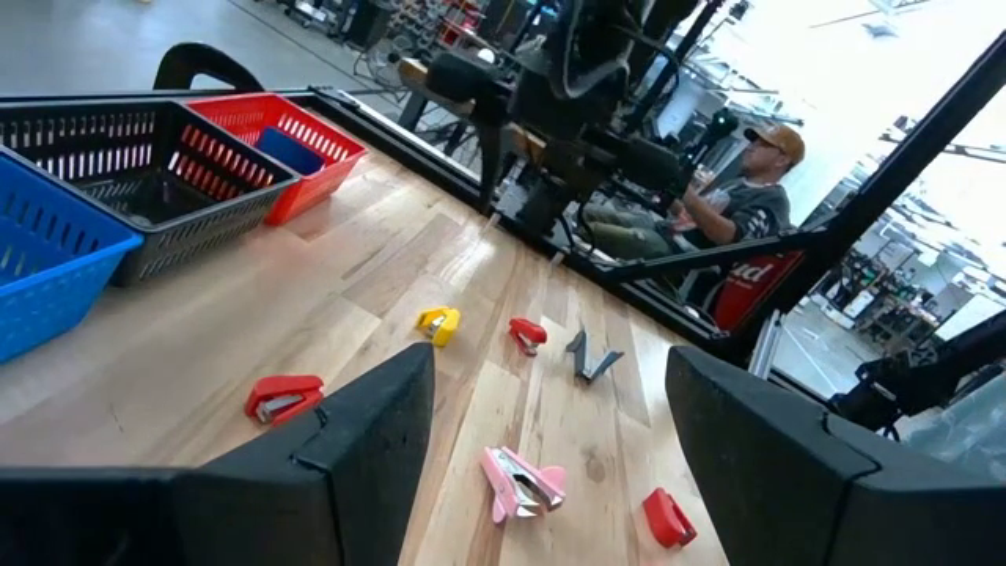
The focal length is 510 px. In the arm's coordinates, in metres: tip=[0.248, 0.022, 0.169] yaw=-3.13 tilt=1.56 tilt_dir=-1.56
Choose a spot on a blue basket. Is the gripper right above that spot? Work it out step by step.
Blue basket: pixel (65, 244)
Going straight down, the gripper lands: below the picture
Offset right in the picture ≈ -0.194 m
Offset up in the picture ≈ 0.145 m
Picture right, in the arm's axes = (cos(yaw), sin(yaw)) = (cos(-3.13), sin(-3.13)) = (-1.000, -0.012)
Picture up, in the arm's axes = (-sin(yaw), cos(yaw)) = (0.012, -1.000)
Move = offset right × picture right + offset up × picture up = -0.194 × (-1.000, -0.012) + 0.145 × (0.012, -1.000) = (0.196, -0.143) m
New position = tip + move = (0.248, 0.022) + (0.196, -0.143) = (0.444, -0.121) m
Length of the move = √(0.196² + (-0.143)²) = 0.243 m
Lined up (within 0.02 m)? 0.243 ≥ 0.02, so no
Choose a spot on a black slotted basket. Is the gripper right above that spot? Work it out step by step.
Black slotted basket: pixel (137, 156)
Going straight down, the gripper lands: below the picture
Offset right in the picture ≈ -0.251 m
Offset up in the picture ≈ 0.277 m
Picture right, in the arm's axes = (cos(yaw), sin(yaw)) = (cos(-3.13), sin(-3.13)) = (-1.000, -0.012)
Picture up, in the arm's axes = (-sin(yaw), cos(yaw)) = (0.012, -1.000)
Move = offset right × picture right + offset up × picture up = -0.251 × (-1.000, -0.012) + 0.277 × (0.012, -1.000) = (0.254, -0.274) m
New position = tip + move = (0.248, 0.022) + (0.254, -0.274) = (0.502, -0.252) m
Length of the move = √(0.254² + (-0.274)²) = 0.374 m
Lined up (within 0.02 m)? 0.374 ≥ 0.02, so no
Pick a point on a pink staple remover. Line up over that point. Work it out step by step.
Pink staple remover: pixel (525, 488)
Going straight down, the gripper lands: below the picture
Offset right in the picture ≈ 0.086 m
Offset up in the picture ≈ 0.157 m
Picture right, in the arm's axes = (cos(yaw), sin(yaw)) = (cos(-3.13), sin(-3.13)) = (-1.000, -0.012)
Picture up, in the arm's axes = (-sin(yaw), cos(yaw)) = (0.012, -1.000)
Move = offset right × picture right + offset up × picture up = 0.086 × (-1.000, -0.012) + 0.157 × (0.012, -1.000) = (-0.084, -0.158) m
New position = tip + move = (0.248, 0.022) + (-0.084, -0.158) = (0.164, -0.136) m
Length of the move = √((-0.084)² + (-0.158)²) = 0.179 m
Lined up to begin with (within 0.02 m)? 0.179 ≥ 0.02, so no
